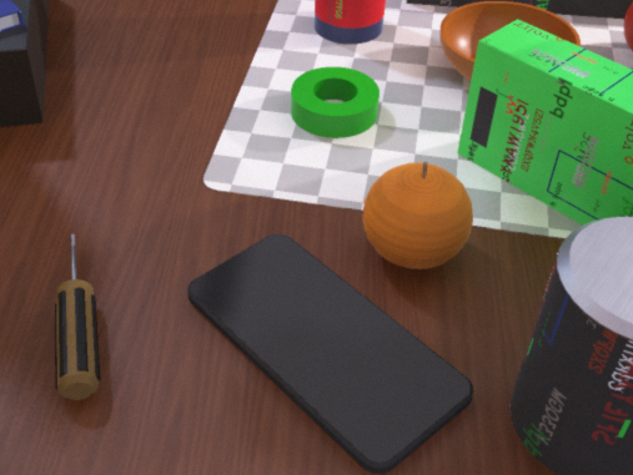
If I drew a straight line from the phone at column 332, row 352 to the screwdriver at column 76, row 337, how long would it be? A rough figure will do. Tell me briefly.
Estimated: 0.13 m.
If I drew a straight line from the point at column 314, row 281 to the point at column 332, row 132, how long would it be? A rough figure will do. Tell me briefly.
Estimated: 0.15 m.
If I drew a straight line from the point at column 578, row 357 to the point at column 327, row 365, how long would it be? A rough figure will do. Tell me briefly.
Estimated: 0.13 m.
If I drew a straight line from the point at column 235, row 298 to the point at column 340, row 375, how long would it be? A rough figure will do. Tell me briefly.
Estimated: 0.08 m.
Let me know the depth of the screwdriver at column 76, row 337. A rough figure will do. Tell me briefly.
Looks like 0.42 m.
Which is nearest the camera out of the point at column 578, row 357 and the point at column 314, row 281? Answer in a sentence.
The nearer one is the point at column 578, row 357.
